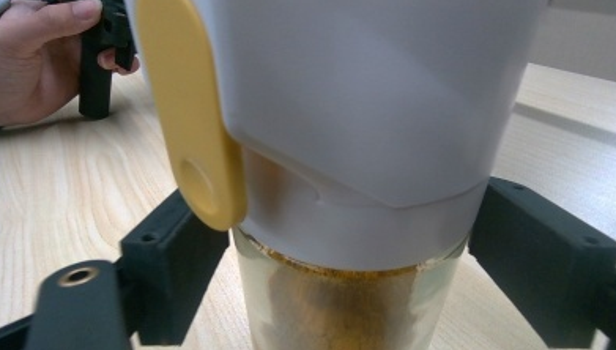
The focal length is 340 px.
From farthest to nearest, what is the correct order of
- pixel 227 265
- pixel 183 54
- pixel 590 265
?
pixel 227 265
pixel 590 265
pixel 183 54

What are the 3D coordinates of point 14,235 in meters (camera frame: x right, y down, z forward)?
(-0.172, 0.036, 0.205)

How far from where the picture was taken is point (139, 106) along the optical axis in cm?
36.6

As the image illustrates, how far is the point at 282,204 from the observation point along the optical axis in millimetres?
59

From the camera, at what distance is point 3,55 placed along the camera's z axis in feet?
0.864

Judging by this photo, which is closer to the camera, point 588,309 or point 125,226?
point 588,309

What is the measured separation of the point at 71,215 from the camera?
0.724ft

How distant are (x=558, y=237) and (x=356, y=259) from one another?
42 millimetres

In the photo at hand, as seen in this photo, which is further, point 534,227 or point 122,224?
point 122,224

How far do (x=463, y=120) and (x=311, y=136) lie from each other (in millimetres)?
23

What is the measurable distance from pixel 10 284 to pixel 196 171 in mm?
187

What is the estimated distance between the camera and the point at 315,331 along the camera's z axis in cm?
7.4

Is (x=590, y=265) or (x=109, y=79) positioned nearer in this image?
(x=590, y=265)

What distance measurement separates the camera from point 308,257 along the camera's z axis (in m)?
0.063

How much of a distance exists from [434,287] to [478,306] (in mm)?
122

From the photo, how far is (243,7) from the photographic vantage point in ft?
0.122

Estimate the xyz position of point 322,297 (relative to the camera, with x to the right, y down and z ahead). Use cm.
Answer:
(0.3, 2.4, 6.8)

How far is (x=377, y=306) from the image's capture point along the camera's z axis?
0.069 m

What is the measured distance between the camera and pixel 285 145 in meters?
0.047

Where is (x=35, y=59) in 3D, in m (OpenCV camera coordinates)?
(-0.219, -0.093, 0.278)

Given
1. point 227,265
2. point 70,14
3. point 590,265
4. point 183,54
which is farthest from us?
point 70,14

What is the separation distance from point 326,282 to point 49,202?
242 millimetres

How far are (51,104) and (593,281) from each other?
38.6cm
